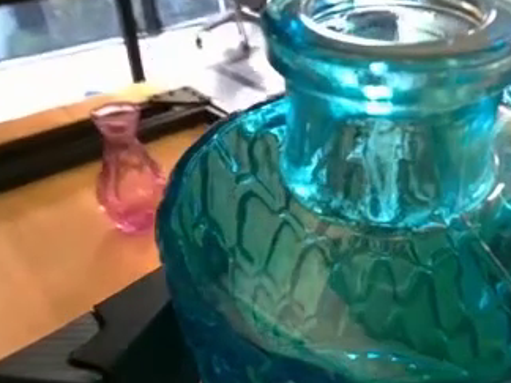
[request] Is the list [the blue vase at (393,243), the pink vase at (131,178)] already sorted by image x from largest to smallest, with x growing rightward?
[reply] yes
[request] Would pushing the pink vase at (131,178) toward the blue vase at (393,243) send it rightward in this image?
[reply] yes
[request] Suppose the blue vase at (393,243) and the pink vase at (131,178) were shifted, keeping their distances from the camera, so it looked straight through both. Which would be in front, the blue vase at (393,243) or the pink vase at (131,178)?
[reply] the blue vase
